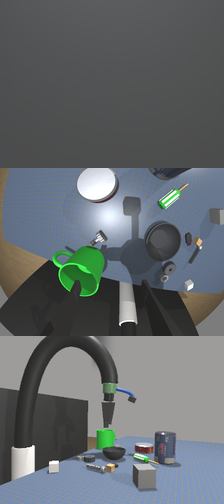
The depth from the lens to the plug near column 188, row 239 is 20.5 cm.
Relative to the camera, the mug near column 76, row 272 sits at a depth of 24.6 cm.
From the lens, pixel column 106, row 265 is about 26.1 cm away.
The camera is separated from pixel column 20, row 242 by 25.1 cm.
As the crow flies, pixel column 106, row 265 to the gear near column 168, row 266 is 17.2 cm.
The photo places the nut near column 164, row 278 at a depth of 26.2 cm.
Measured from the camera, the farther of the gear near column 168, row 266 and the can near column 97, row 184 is the gear.
